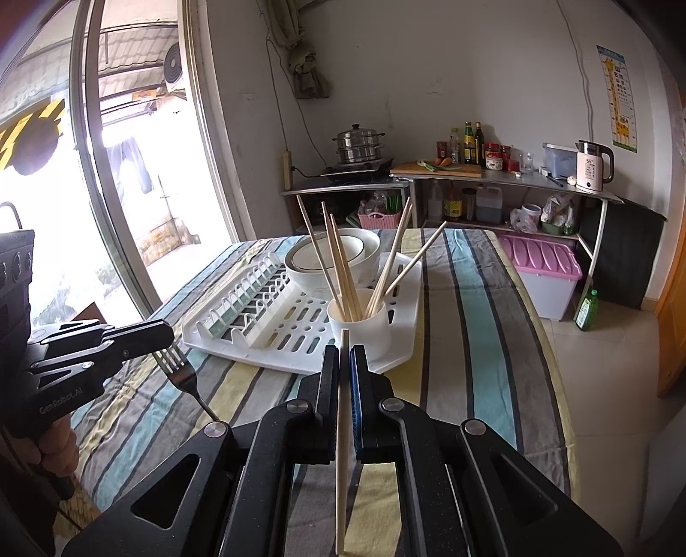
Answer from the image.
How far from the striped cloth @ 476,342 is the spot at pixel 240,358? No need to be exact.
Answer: 0.31 meters
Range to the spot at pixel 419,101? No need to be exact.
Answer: Approximately 1.24 meters.
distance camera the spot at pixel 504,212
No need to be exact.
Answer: It's 1.31 meters away.
